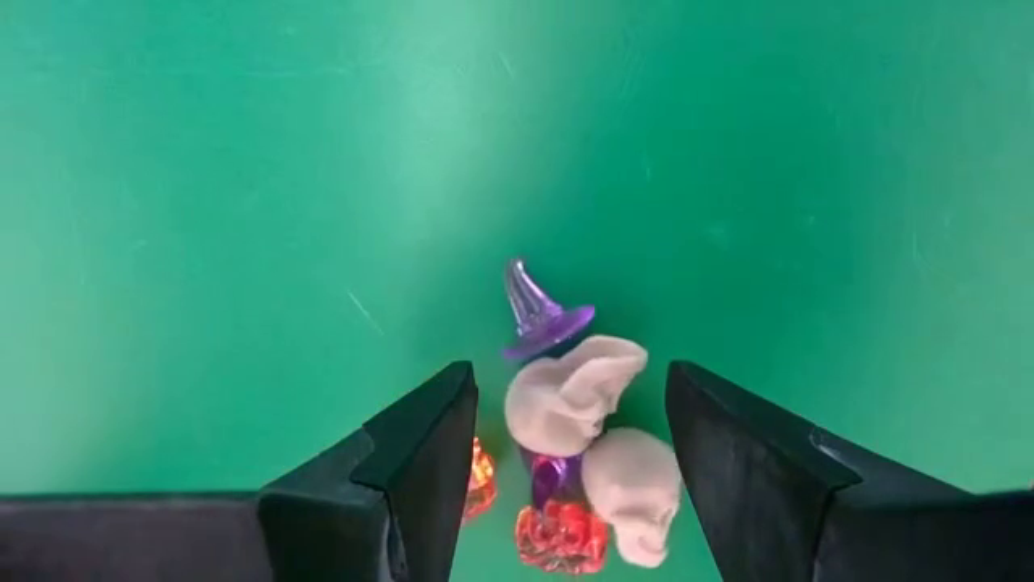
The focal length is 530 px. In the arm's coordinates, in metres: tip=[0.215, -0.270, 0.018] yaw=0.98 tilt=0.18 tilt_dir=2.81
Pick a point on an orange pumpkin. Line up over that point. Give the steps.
Orange pumpkin: pixel (556, 535)
Spot straight below the gripper: (570, 386)
Gap right in the image ≈ -0.003 m
Gap up in the image ≈ -0.030 m
Image right, in the arm's axes = (cos(yaw), sin(yaw)) = (cos(0.98), sin(0.98)) = (0.557, 0.830)
Image up, in the arm's axes = (-sin(yaw), cos(yaw)) = (-0.830, 0.557)
Move = gap right * image right + gap up * image up = -0.003 * (0.557, 0.830) + (-0.030) * (-0.830, 0.557) = (0.023, -0.019) m
New position = tip + move = (0.215, -0.270) + (0.023, -0.019) = (0.238, -0.289) m
Distance to move = sqrt(0.023^2 + (-0.019)^2) = 0.030 m
Already lined up (within 0.02 m)? 0.030 >= 0.02, so no
